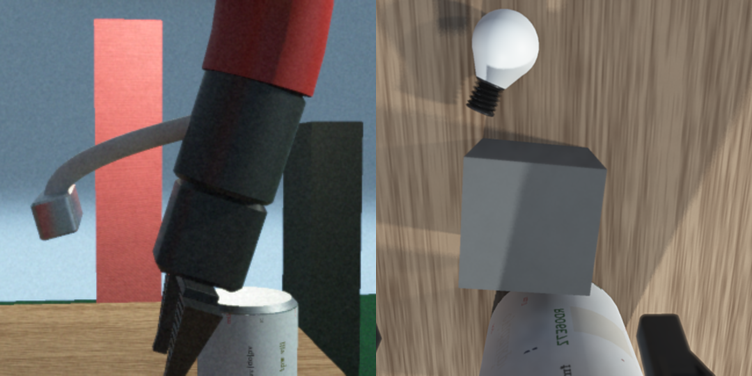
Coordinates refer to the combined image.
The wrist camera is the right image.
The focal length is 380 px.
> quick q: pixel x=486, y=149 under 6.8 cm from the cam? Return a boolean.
False
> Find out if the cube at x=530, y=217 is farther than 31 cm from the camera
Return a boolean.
False
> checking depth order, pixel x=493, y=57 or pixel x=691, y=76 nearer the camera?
Pixel x=493, y=57
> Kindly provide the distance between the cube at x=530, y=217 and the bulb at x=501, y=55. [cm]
~5.8 cm
